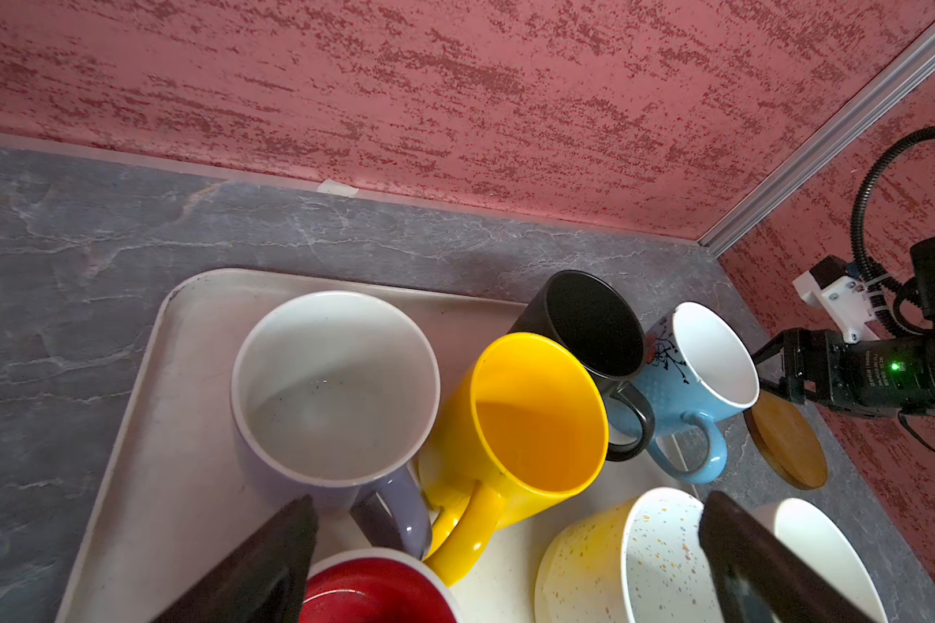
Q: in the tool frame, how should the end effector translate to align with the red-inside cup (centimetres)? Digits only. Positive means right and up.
[-6.6, -12.2]

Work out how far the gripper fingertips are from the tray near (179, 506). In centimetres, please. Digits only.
19.1

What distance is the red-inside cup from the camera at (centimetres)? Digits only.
19.1

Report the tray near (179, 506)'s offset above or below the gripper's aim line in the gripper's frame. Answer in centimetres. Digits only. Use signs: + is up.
-8.4

